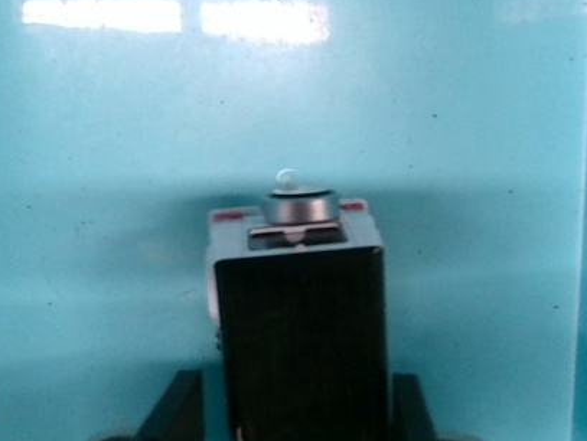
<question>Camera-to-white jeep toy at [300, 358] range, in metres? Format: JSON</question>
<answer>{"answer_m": 0.147}</answer>
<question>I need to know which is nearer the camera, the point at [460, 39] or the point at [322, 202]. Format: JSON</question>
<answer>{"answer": "point at [322, 202]"}</answer>
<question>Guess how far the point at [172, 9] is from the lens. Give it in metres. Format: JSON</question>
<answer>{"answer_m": 0.171}</answer>
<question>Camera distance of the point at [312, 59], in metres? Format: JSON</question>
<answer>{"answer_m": 0.178}</answer>
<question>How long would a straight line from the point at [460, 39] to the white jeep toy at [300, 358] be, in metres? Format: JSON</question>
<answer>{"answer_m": 0.115}</answer>
